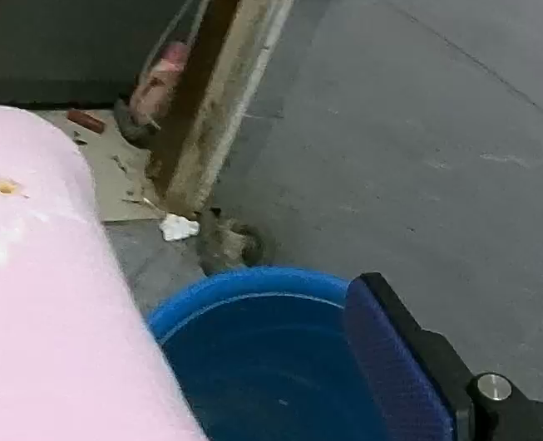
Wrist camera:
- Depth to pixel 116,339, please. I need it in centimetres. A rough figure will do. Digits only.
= 17
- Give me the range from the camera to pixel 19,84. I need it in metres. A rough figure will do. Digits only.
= 1.02
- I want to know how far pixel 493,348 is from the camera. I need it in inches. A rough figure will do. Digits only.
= 26
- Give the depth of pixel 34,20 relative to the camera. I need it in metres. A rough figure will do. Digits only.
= 0.92
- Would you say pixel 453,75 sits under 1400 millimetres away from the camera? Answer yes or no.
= yes
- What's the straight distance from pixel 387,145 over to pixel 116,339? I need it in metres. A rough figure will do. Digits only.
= 0.68
